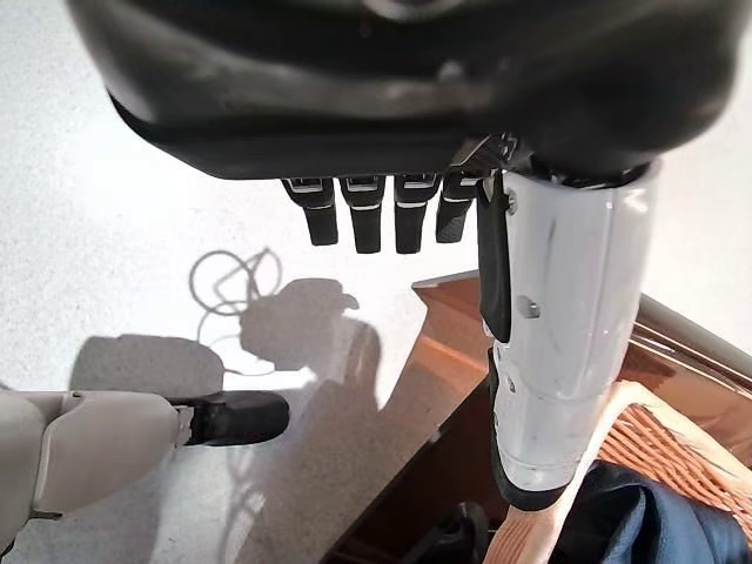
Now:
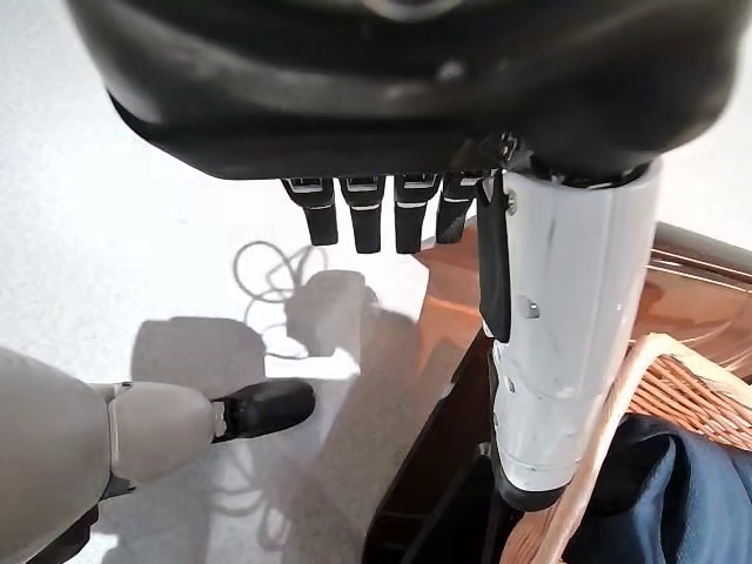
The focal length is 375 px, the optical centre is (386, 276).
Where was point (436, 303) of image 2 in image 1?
[432, 345]
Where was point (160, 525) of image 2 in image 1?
[94, 526]
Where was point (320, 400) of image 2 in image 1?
[291, 418]
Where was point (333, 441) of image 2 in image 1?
[297, 466]
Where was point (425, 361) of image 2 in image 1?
[407, 399]
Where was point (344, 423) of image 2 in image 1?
[313, 449]
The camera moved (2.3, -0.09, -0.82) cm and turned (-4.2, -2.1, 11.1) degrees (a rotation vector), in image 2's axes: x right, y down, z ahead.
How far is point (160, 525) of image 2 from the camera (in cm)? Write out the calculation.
Match in image 1: (94, 526)
Lens distortion: small
With the camera's turn undone = (94, 526) rotated by (4.2, 2.1, -11.1) degrees = (175, 528)
Parallax in x = 175 - 160 = 15 px
Pixels from centre = 175 - 386 = -211 px
Depth = (focal length * move right - pixels from centre * move ahead) / parallax = (375 * 2.3 - (-211) * (-0.82)) / 15 = (862.5 - 173.02) / 15 = 689.48 / 15 = 46.0 cm
